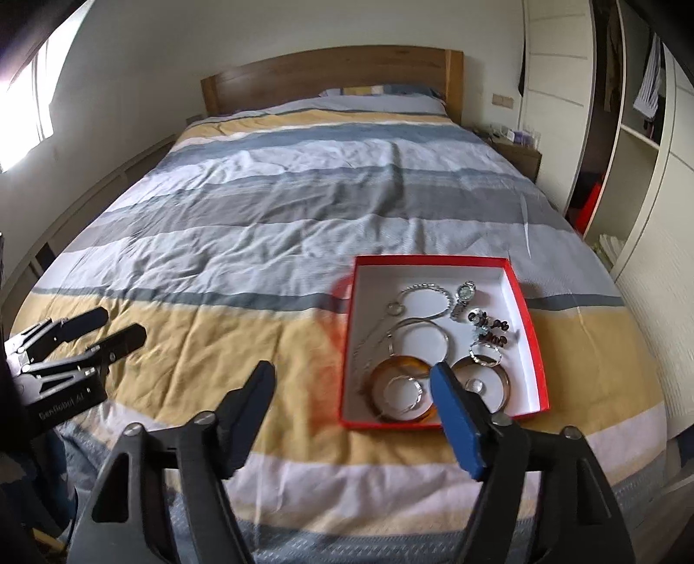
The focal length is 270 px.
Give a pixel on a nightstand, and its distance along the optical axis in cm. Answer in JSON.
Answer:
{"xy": [516, 152], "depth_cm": 126.3}

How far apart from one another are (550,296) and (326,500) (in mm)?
371

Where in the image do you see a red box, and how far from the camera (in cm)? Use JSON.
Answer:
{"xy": [531, 330], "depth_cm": 24.2}

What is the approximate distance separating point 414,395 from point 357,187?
44.8cm

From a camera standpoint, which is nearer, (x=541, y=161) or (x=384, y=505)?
(x=384, y=505)

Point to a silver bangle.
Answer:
(419, 343)

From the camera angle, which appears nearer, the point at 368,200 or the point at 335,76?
the point at 368,200

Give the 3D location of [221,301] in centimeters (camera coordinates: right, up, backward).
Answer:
(-18.7, -0.8, -35.0)

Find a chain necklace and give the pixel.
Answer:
(423, 290)

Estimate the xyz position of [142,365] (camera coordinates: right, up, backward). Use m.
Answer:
(-0.293, -0.097, -0.279)

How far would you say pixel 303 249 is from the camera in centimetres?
41.5

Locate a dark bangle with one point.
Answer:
(505, 380)

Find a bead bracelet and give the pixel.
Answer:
[490,326]

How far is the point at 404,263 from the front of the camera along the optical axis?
1.109 ft

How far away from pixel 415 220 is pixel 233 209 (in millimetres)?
394

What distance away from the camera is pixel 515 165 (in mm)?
1323

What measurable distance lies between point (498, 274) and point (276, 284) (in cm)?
30.7

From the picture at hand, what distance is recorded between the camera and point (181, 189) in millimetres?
700

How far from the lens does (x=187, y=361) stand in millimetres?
287

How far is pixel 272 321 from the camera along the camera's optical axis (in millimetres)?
324

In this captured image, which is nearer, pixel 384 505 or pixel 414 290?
pixel 384 505

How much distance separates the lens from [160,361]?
0.934 ft

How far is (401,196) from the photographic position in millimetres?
509
